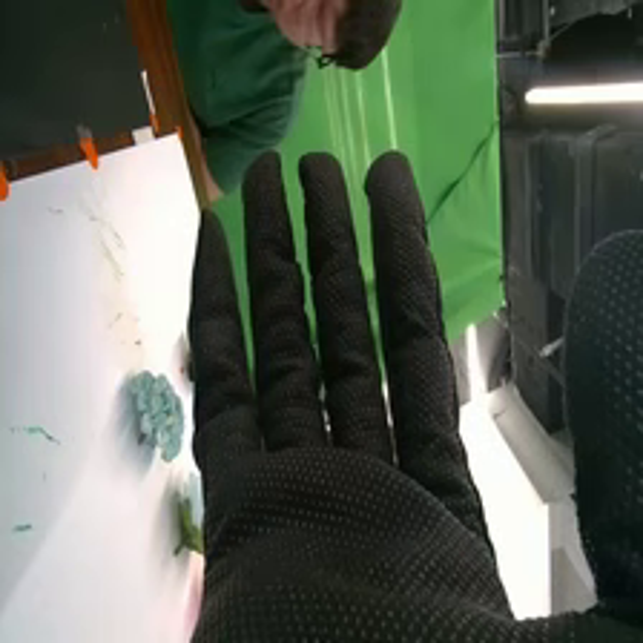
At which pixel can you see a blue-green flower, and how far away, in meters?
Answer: [153, 411], 0.224 m
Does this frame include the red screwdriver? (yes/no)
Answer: no
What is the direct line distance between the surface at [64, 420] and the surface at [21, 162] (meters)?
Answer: 0.083 m
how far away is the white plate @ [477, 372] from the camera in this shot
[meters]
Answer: I can't find the white plate in this picture.
